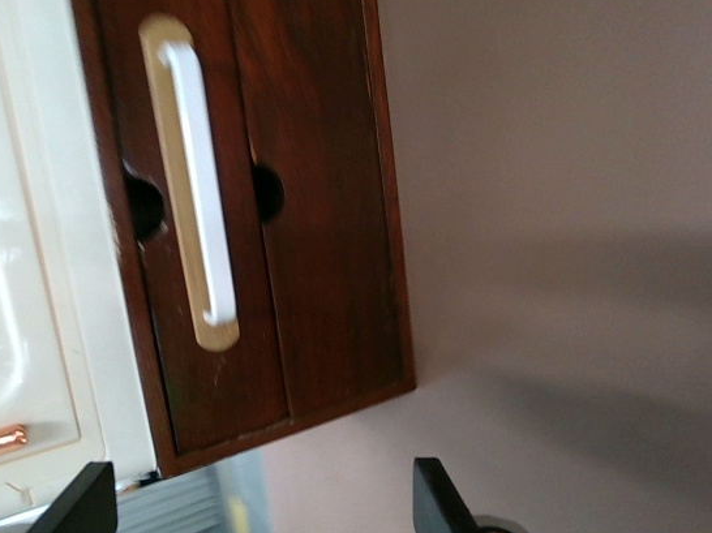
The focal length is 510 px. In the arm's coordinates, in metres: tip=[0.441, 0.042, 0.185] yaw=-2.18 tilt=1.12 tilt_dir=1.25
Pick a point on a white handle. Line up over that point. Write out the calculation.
White handle: at (178, 55)
Spot straight below the gripper: (625, 314)
Error right in the image ≈ -0.185 m
Error up in the image ≈ 0.115 m
Image right, in the arm's axes = (cos(yaw), sin(yaw)) = (cos(-2.18), sin(-2.18)) = (-0.572, -0.820)
Image up, in the arm's axes = (-sin(yaw), cos(yaw)) = (0.820, -0.572)
Move = error right × image right + error up × image up = -0.185 × (-0.572, -0.820) + 0.115 × (0.820, -0.572) = (0.200, 0.086) m
New position = tip + move = (0.441, 0.042) + (0.200, 0.086) = (0.641, 0.128) m
Length of the move = √(0.200² + 0.086²) = 0.218 m
Lined up before moving (within 0.02 m)? 0.218 ≥ 0.02, so no
